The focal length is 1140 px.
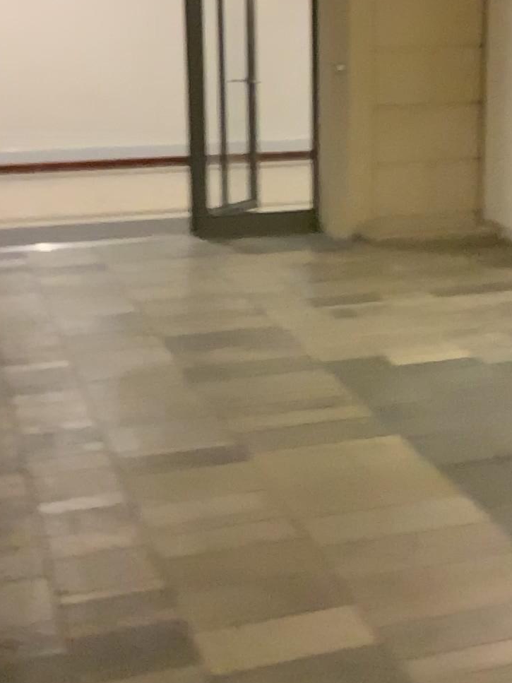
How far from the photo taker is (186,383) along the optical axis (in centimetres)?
481

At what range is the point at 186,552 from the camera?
341 cm

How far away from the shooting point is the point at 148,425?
438 cm

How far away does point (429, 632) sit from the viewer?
9.74ft

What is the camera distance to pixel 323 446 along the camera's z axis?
13.6 ft

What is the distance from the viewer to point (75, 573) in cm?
331
